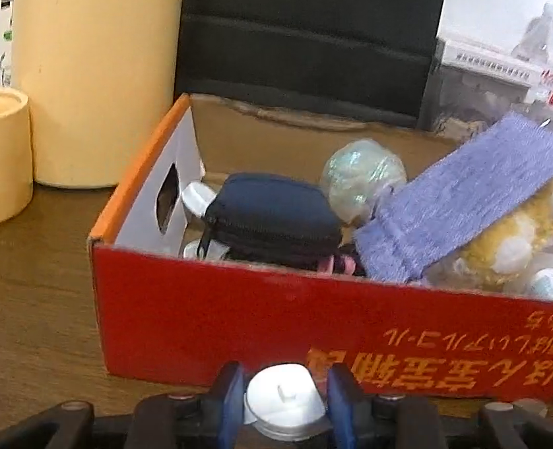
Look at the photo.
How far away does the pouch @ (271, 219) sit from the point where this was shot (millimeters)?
Somewhere near 241 millimeters.
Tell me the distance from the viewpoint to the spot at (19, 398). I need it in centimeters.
Somewhere near 18.4 centimeters.
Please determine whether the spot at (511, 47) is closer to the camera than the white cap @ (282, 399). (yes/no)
No
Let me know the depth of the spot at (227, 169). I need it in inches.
Depth: 15.5 inches.
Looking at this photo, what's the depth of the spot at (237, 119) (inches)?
Approximately 14.7 inches.
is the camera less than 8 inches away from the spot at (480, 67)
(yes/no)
No
